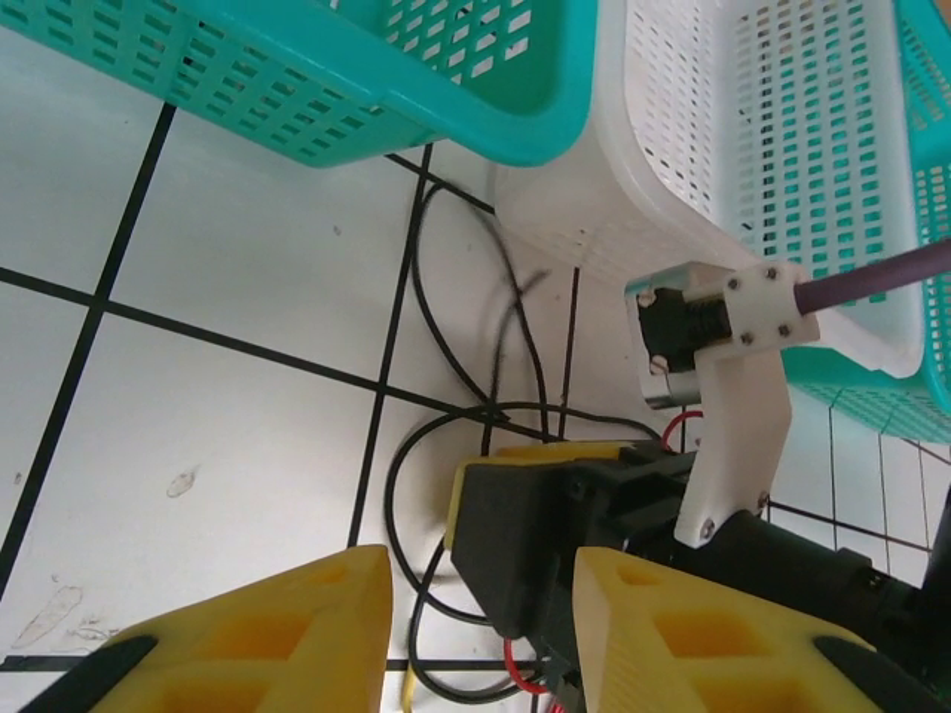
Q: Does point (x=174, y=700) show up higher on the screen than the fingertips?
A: no
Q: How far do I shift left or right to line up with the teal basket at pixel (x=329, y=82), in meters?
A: left 0.032
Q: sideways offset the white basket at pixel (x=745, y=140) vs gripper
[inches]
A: right 7.4
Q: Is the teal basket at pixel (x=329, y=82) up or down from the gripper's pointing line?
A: up
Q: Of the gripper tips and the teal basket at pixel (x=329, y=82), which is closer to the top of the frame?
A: the teal basket at pixel (x=329, y=82)
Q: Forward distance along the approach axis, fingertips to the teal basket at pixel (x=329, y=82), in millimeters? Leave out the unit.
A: 68
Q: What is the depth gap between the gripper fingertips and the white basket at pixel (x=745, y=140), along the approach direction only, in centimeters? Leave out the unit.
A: 36.7
